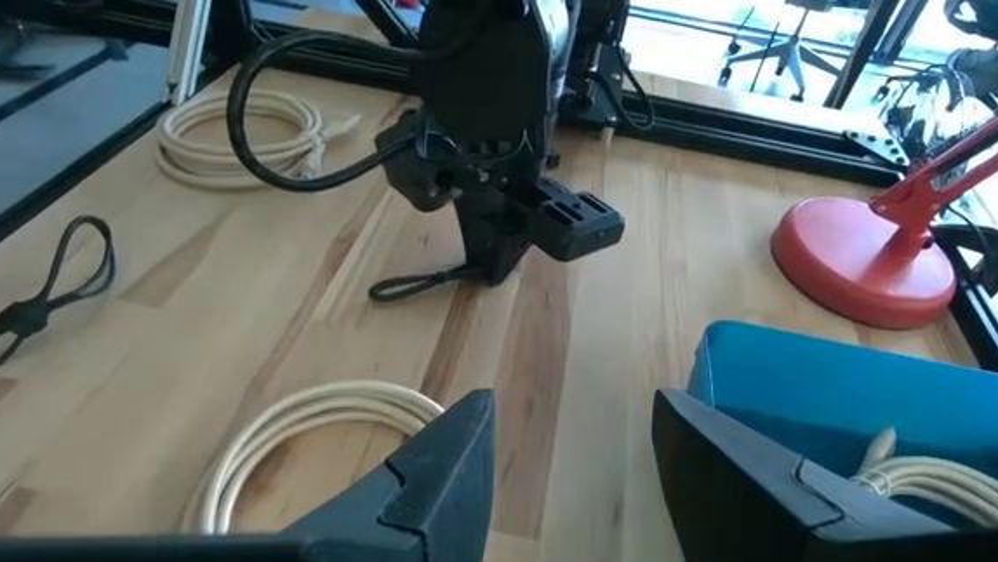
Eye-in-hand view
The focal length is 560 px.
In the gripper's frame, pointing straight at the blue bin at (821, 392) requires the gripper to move down.
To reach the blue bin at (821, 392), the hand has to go right.
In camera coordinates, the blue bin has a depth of 36 centimeters.
